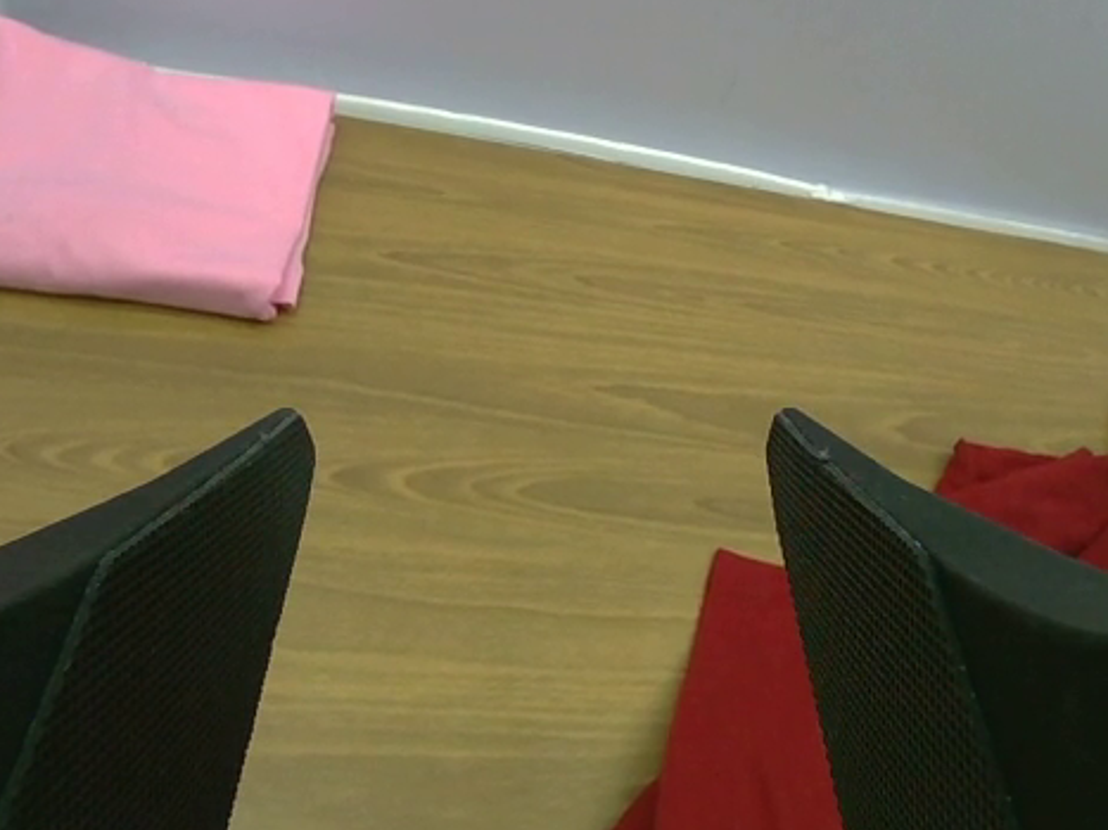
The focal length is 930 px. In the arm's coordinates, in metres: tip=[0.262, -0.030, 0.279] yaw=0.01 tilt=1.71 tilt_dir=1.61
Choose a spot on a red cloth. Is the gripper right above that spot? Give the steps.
Red cloth: at (743, 800)
Going straight down, the gripper lands: below the image
Gap right in the image ≈ 0.143 m
Gap up in the image ≈ 0.052 m
Image right, in the arm's axes = (cos(yaw), sin(yaw)) = (cos(0.01), sin(0.01)) = (1.000, 0.010)
Image up, in the arm's axes = (-sin(yaw), cos(yaw)) = (-0.010, 1.000)
Move = gap right * image right + gap up * image up = 0.143 * (1.000, 0.010) + 0.052 * (-0.010, 1.000) = (0.142, 0.053) m
New position = tip + move = (0.262, -0.030) + (0.142, 0.053) = (0.404, 0.023) m
Distance to move = sqrt(0.142^2 + 0.053^2) = 0.152 m
Lined up (within 0.02 m)? 0.152 >= 0.02, so no
